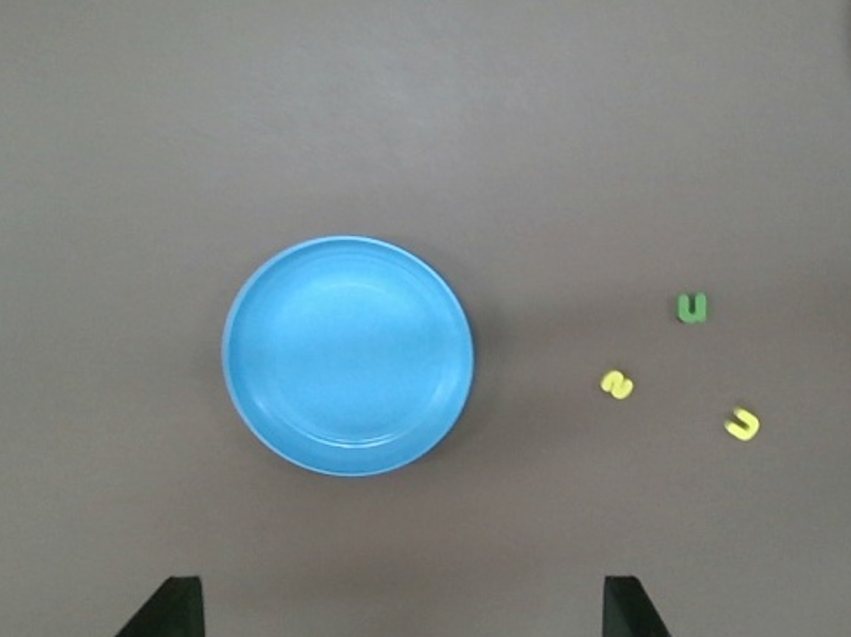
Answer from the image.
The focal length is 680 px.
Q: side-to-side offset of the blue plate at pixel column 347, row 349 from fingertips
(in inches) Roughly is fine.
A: Left 3 in
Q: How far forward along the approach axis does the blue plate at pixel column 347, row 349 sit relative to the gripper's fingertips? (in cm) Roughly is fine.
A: ~40 cm
